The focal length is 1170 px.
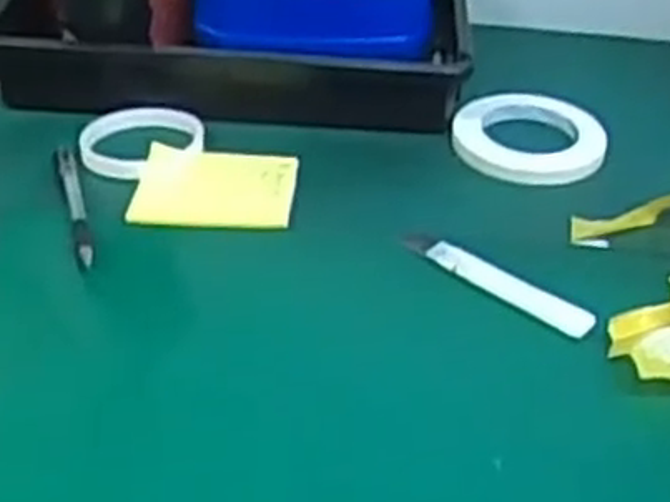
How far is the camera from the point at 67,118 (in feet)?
2.943

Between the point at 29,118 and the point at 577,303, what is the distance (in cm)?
44.1

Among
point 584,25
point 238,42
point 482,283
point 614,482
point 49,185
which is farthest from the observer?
point 584,25

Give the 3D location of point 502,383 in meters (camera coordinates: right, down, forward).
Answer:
(0.098, 0.077, 0.674)

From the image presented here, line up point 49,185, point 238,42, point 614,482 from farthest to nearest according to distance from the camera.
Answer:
point 238,42
point 49,185
point 614,482

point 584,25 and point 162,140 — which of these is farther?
point 584,25

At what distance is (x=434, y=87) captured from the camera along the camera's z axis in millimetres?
902

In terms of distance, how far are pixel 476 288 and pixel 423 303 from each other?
0.038 m

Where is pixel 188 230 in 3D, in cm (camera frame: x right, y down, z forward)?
(-9.7, -1.4, 78.6)

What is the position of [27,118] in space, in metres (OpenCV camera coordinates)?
(-0.231, -0.100, 0.899)

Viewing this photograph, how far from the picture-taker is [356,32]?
96.7 centimetres

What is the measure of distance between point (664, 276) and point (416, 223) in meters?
0.172

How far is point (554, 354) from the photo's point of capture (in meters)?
0.692

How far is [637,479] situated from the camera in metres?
0.608

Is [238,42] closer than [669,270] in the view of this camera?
No

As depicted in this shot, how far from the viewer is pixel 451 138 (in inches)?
35.49

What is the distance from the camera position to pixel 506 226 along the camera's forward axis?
801 mm

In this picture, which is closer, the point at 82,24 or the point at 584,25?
the point at 82,24

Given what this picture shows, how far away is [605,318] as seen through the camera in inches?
27.78

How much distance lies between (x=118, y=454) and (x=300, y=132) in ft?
1.094

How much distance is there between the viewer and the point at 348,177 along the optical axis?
0.853m

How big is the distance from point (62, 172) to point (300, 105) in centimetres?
20.4

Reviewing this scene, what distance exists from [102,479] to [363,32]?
48.5 centimetres
